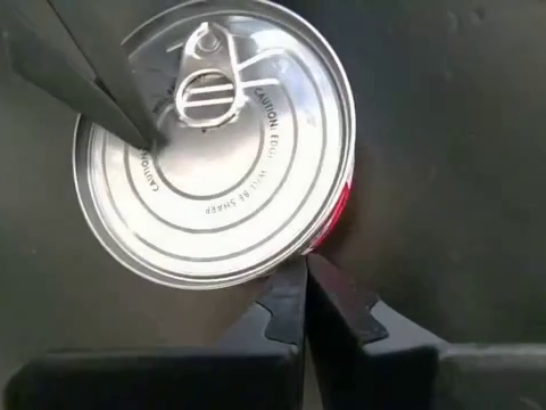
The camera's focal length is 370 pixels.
[INFO] Euclidean distance pixel 534,212 to pixel 276,181 (cm): 7.8
[INFO] pixel 9,82 distance from lens (cm): 17.6
[INFO] pixel 372,238 depth (cm): 12.0
[INFO] depth to pixel 118,46 (cm): 10.8
[INFO] range to pixel 112,249 (cm): 12.2
[INFO] line length pixel 118,46 to pixel 472,294 (cm): 12.9
[INFO] pixel 9,82 / pixel 372,238 distance (cm): 18.4
